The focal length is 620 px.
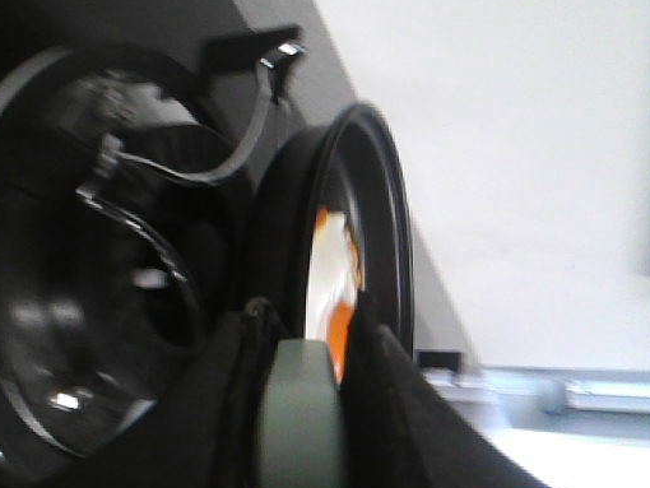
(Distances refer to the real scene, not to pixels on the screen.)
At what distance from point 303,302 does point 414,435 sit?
0.341 feet

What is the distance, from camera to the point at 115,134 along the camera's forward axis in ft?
0.797

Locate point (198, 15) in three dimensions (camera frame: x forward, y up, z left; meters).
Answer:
(0.320, 0.118, 0.066)

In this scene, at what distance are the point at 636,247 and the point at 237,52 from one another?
2.040 ft

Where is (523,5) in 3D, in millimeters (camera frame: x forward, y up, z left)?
(446, 170, -141)

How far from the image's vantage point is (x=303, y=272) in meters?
0.183

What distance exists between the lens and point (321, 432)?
9.7cm

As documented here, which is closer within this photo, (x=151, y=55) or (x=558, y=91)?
(x=151, y=55)

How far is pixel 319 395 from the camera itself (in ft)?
0.326

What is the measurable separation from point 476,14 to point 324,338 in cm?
30.4

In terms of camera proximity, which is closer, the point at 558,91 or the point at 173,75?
the point at 173,75

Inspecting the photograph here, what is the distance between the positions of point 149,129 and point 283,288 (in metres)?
0.093

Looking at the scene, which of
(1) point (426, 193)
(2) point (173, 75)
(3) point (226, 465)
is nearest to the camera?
(3) point (226, 465)

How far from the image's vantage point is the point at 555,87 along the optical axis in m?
0.517

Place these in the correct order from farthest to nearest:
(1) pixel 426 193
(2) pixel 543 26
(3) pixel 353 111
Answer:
(1) pixel 426 193 > (2) pixel 543 26 > (3) pixel 353 111

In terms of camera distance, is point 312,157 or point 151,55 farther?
point 151,55

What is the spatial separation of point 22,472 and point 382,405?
0.521ft

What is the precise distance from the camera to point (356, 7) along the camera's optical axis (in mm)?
470

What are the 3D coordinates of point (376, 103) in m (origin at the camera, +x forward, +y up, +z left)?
(0.569, 0.128, -0.047)

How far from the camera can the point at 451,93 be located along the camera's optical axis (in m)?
0.541

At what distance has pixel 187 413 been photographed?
8.3 cm

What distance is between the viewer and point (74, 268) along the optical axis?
203mm

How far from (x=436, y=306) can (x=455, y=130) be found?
315 millimetres
